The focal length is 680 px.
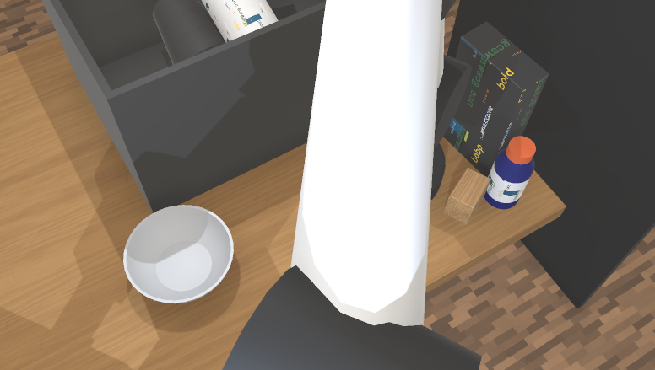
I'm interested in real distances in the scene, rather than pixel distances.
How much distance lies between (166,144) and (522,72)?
38.5 centimetres

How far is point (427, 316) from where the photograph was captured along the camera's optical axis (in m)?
1.552

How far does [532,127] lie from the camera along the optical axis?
55.73 inches

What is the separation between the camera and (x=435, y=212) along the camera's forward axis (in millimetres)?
822

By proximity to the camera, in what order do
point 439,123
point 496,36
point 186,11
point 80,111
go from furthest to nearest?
1. point 80,111
2. point 186,11
3. point 496,36
4. point 439,123

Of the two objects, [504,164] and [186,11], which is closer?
[504,164]

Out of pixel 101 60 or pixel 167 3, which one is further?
pixel 101 60

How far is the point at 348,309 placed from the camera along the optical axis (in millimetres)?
317

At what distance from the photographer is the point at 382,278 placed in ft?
1.062

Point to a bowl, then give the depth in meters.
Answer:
(178, 254), 0.783 meters

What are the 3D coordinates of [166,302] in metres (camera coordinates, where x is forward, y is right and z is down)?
(0.714, -0.169, 0.123)

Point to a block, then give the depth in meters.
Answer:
(467, 195), 0.787 meters

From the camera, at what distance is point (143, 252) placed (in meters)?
0.769

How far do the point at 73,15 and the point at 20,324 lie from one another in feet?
1.236

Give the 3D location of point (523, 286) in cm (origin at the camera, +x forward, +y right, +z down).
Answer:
(159.6, 46.4, 24.0)

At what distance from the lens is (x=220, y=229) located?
2.532 feet

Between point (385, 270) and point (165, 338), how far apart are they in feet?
1.551

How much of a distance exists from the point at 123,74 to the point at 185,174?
0.229m

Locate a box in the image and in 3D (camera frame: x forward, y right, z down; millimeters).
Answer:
[493,96], at (749, 184, -98)

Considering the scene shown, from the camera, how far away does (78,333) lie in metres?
0.735

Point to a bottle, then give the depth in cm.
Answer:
(511, 173), 76.5 cm
